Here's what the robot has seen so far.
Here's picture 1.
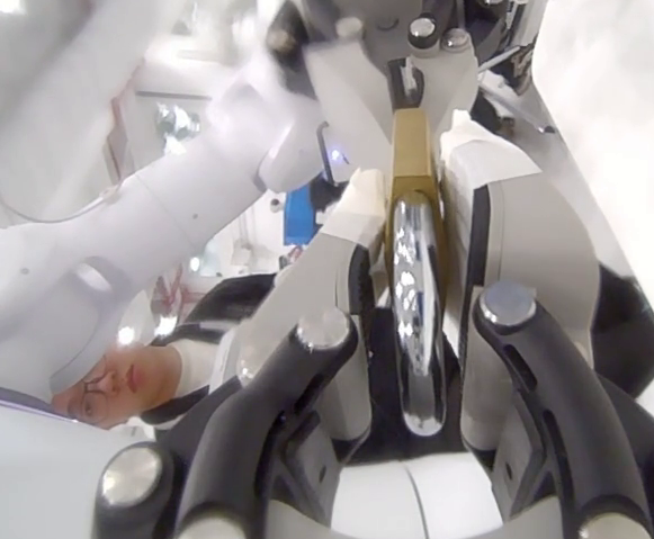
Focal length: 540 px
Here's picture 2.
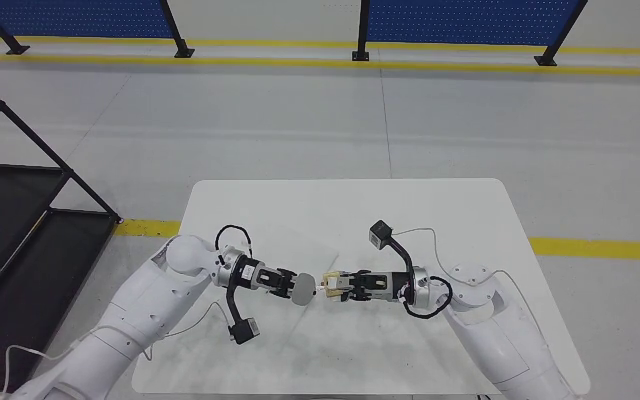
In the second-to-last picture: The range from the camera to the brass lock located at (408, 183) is 11cm.
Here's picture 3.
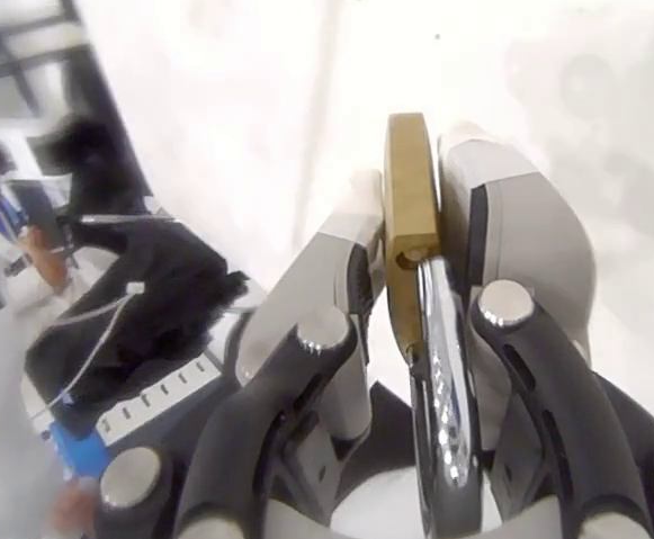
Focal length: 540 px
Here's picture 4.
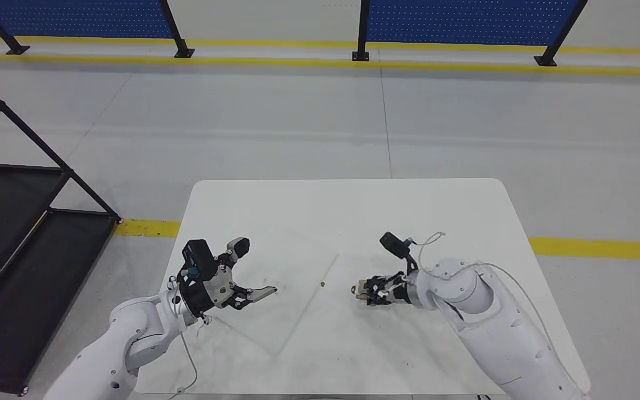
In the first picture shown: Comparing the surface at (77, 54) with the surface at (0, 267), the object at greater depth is the surface at (77, 54).
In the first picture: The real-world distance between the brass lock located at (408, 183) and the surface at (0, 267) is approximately 44cm.
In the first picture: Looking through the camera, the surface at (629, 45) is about 34cm away.
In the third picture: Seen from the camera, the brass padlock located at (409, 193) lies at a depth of 9cm.
